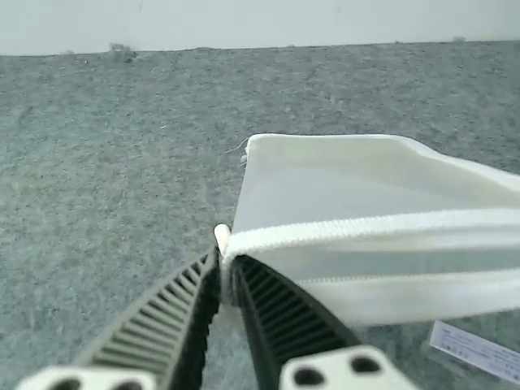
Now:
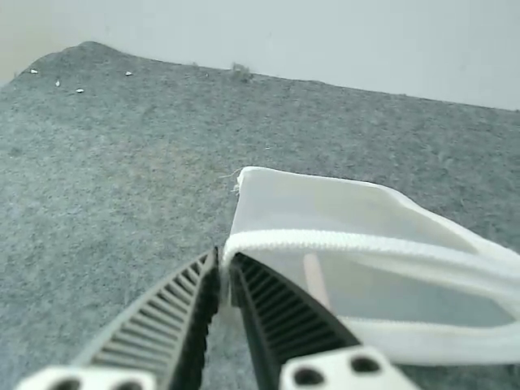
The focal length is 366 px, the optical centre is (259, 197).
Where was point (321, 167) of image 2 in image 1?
[222, 135]
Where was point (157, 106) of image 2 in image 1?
[34, 106]
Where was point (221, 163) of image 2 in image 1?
[116, 153]
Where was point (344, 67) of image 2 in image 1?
[229, 28]
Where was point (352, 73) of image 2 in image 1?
[239, 33]
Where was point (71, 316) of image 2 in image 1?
out of view
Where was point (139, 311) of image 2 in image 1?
on the gripper
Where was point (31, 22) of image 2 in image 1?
out of view
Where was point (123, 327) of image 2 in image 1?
on the gripper
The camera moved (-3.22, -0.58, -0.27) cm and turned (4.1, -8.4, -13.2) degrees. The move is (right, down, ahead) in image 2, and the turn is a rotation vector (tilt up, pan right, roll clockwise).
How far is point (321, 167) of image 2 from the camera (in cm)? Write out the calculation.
Match in image 1: (222, 135)
Lens distortion: small
With the camera's turn undone = (222, 135) rotated by (-4.1, 8.4, 13.2) degrees = (287, 161)
Disparity in x = 287 - 321 = -34 px
Pixels from centre = 287 - 259 = 28 px
Depth = (focal length * move right - pixels from centre * move ahead) / disparity = (366 * (-3.22) - 28 * (-0.27)) / (-34) = (-1178.52 - (-7.56)) / (-34) = -1170.96 / (-34) = 34.4 cm
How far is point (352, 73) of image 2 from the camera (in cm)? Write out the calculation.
Match in image 1: (239, 33)
Lens distortion: small
With the camera's turn undone = (239, 33) rotated by (-4.1, 8.4, 13.2) degrees = (327, 68)
Disparity in x = 327 - 352 = -25 px
Pixels from centre = 327 - 259 = 68 px
Depth = (focal length * move right - pixels from centre * move ahead) / disparity = (366 * (-3.22) - 68 * (-0.27)) / (-25) = (-1178.52 - (-18.36)) / (-25) = -1160.16 / (-25) = 46.4 cm
